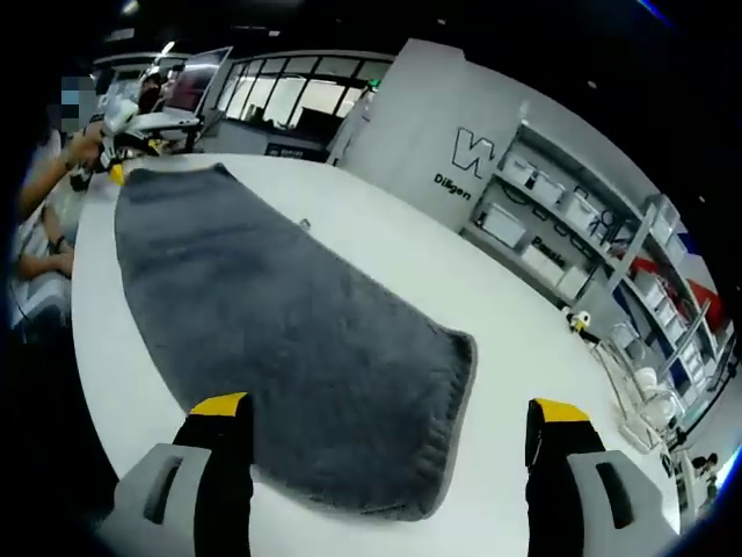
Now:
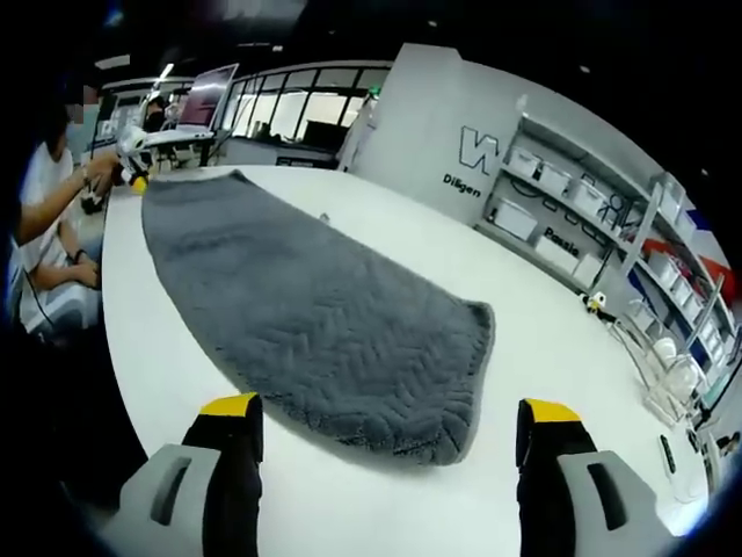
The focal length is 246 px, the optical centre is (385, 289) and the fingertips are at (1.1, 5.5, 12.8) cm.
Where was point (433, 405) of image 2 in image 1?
[405, 457]
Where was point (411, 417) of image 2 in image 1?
[381, 474]
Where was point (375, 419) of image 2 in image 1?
[343, 477]
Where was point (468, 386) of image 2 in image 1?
[445, 433]
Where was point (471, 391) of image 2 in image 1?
[447, 438]
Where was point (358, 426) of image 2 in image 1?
[326, 486]
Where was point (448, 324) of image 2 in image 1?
[426, 358]
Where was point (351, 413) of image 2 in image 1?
[319, 472]
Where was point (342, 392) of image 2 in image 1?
[311, 445]
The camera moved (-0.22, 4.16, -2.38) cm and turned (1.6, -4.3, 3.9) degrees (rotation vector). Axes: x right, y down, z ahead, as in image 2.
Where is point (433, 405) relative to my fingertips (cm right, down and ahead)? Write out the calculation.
Same point in image 1: (405, 457)
Lens distortion: too large to triangulate
Depth by eye ≈ 17.1 cm
Right of the camera ≈ 3.7 cm
Down from the camera ≈ 8.9 cm
Offset = (right, down, depth) - fingertips = (3.7, 8.9, 17.1) - (1.1, 5.5, 12.8) = (2.6, 3.4, 4.3) cm
Between the fingers? no
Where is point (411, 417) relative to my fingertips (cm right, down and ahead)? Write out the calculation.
Same point in image 1: (381, 474)
Lens distortion: too large to triangulate
Depth by eye ≈ 15.1 cm
Right of the camera ≈ 1.8 cm
Down from the camera ≈ 8.8 cm
Offset = (right, down, depth) - fingertips = (1.8, 8.8, 15.1) - (1.1, 5.5, 12.8) = (0.7, 3.3, 2.3) cm
Between the fingers? no
